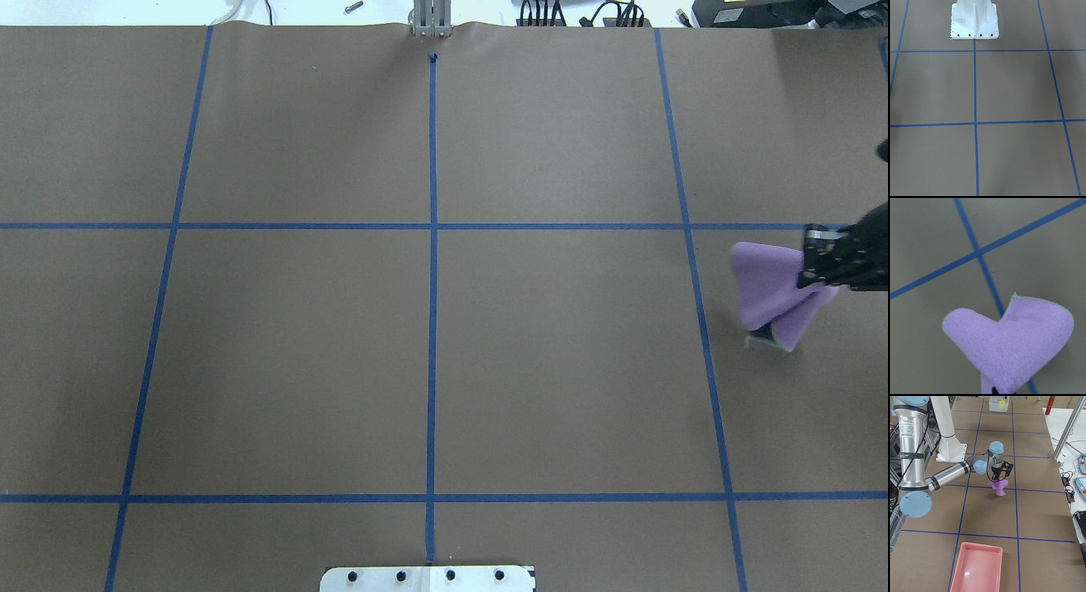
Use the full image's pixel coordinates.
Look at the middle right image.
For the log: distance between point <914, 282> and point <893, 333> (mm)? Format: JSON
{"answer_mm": 99}

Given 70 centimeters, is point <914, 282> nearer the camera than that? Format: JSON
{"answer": true}

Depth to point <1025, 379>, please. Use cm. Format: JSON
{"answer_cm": 17.4}

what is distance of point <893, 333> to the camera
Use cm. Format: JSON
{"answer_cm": 33.5}

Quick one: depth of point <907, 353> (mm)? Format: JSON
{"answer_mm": 332}

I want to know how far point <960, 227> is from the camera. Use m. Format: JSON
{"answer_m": 0.314}

